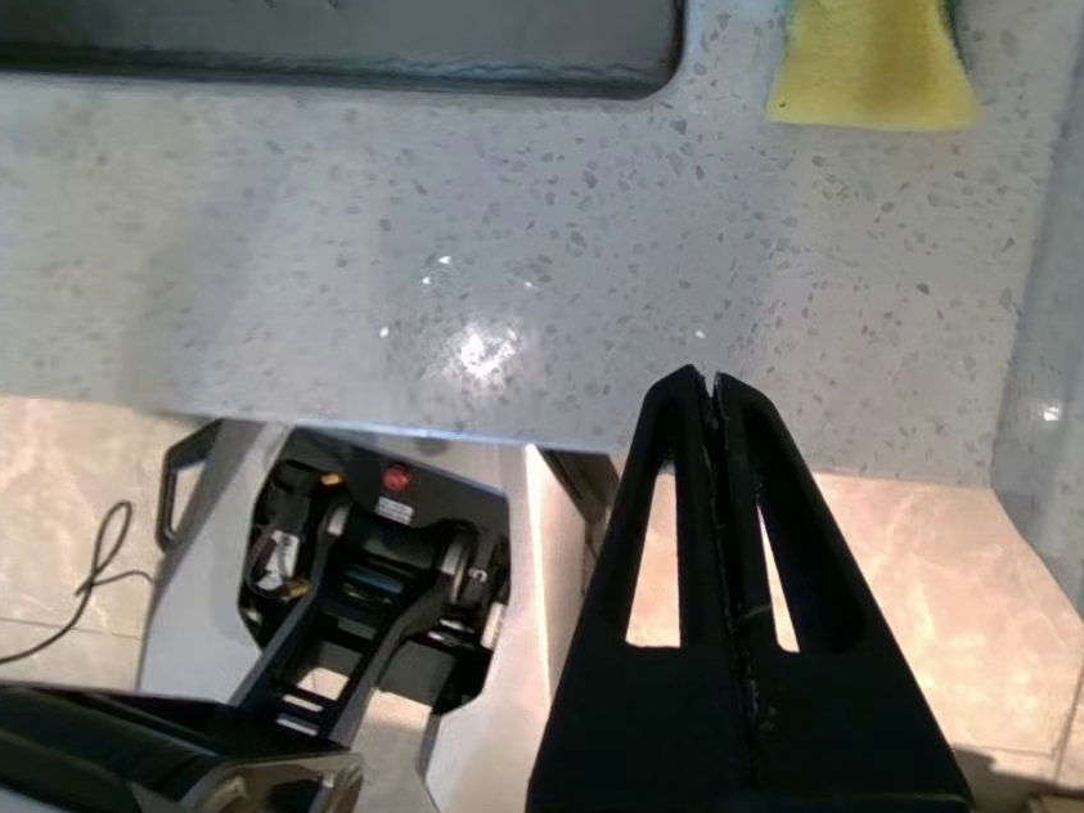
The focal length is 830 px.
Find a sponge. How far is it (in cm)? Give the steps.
Location: (868, 50)
Edges: (785, 50), (957, 50)
Size in the image = 957 - 785 = 172 px
Actual size ~ 4.2 cm
Distance = focal length * actual size / size in the image = 830 * 4.2 / 172 = 20.3 cm
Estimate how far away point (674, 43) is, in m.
0.231
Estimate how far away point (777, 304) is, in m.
0.238
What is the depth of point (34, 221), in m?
0.257
